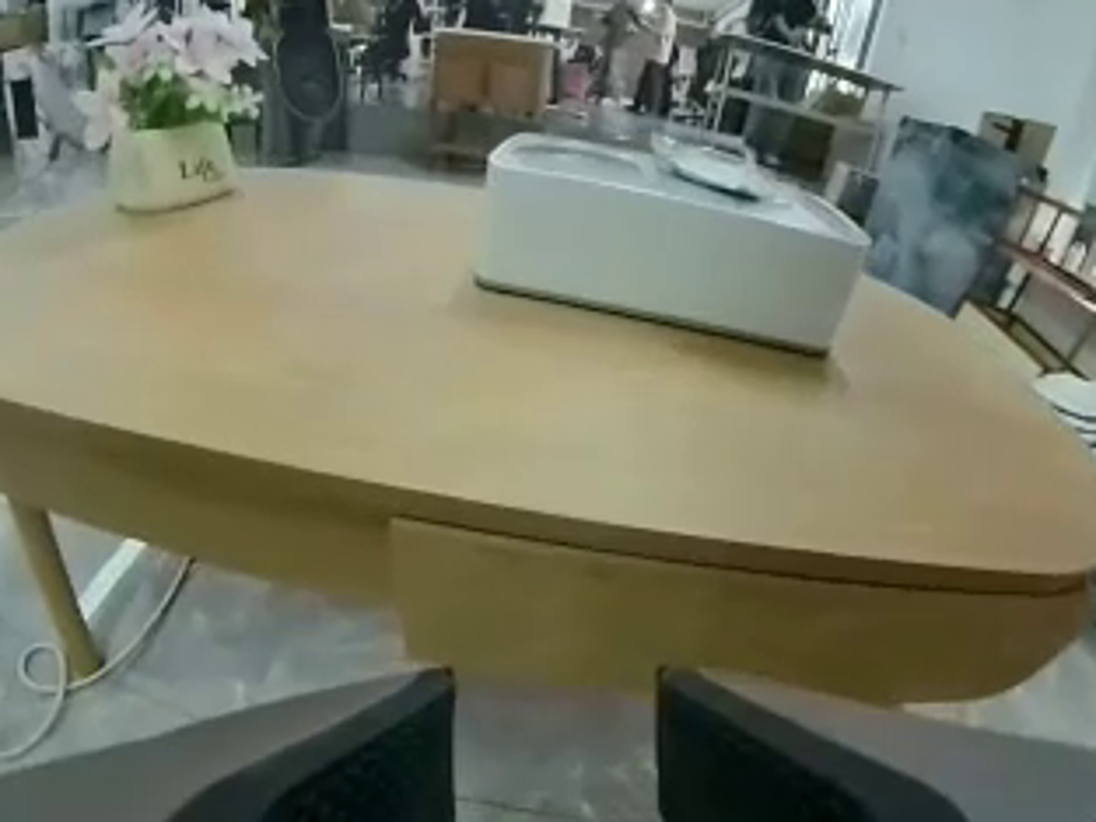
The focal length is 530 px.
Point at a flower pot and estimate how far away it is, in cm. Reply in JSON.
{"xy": [173, 155], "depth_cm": 41.3}
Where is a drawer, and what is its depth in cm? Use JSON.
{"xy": [607, 599], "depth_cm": 21.3}
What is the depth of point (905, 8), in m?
2.934
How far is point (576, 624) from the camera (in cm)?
22.2
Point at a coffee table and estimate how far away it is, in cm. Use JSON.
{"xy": [446, 362], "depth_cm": 27.5}
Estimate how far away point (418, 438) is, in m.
0.221
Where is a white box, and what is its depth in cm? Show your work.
Position in the image: (670, 232)
Edges: (655, 317), (683, 180)
Apparent size = √((683 − 655)² + (317 − 180)²) = 140 px
Physical size ≈ 9.2 cm
Distance from the camera = focal length × physical size ÷ apparent size = 530 × 9.2 ÷ 140 = 34.8 cm
